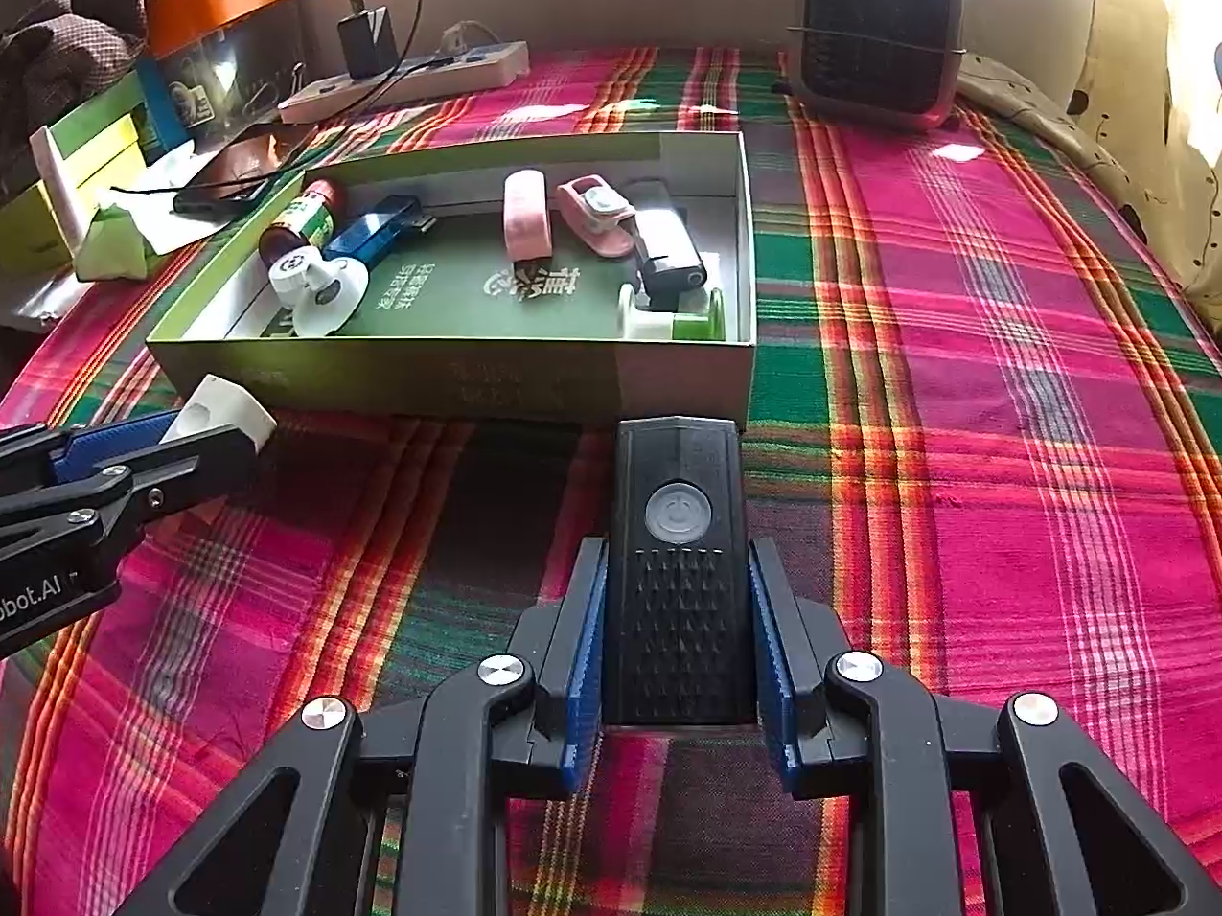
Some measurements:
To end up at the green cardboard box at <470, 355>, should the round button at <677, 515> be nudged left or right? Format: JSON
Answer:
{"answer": "left"}
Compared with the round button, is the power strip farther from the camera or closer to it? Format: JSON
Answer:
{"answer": "farther"}
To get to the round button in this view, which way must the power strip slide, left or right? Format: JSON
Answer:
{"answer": "right"}
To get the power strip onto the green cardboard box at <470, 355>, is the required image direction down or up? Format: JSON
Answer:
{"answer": "down"}
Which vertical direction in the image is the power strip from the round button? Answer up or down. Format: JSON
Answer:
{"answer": "up"}
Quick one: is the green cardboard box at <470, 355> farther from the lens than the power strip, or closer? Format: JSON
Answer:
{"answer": "closer"}
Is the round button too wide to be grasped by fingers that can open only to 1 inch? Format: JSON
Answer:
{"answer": false}
